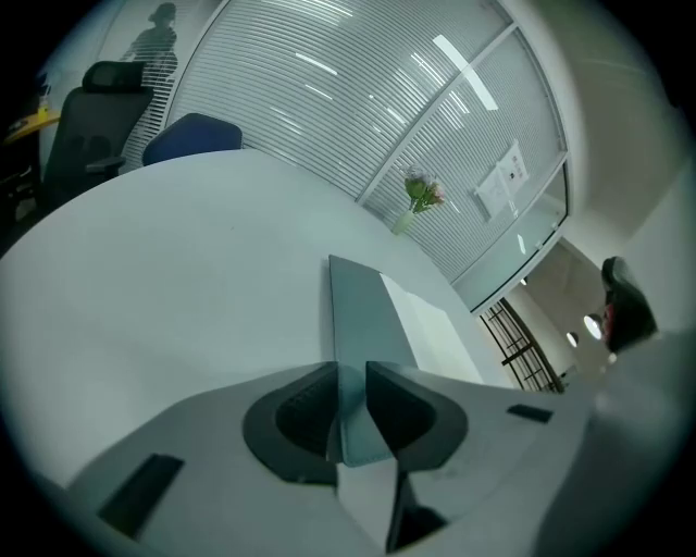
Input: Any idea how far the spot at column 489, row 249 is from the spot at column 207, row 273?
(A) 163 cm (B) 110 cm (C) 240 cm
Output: A
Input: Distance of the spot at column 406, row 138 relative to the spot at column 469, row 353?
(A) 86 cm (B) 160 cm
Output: A
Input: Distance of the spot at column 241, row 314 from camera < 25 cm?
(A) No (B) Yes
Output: B
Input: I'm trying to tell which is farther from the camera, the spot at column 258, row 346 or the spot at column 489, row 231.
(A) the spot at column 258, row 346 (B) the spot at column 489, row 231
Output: B
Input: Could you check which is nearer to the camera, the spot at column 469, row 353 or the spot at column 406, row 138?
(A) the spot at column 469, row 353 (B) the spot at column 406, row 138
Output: A
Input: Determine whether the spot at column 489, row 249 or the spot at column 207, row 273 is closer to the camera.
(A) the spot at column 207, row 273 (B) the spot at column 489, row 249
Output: A
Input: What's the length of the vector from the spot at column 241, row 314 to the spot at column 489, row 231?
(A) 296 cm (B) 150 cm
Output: B
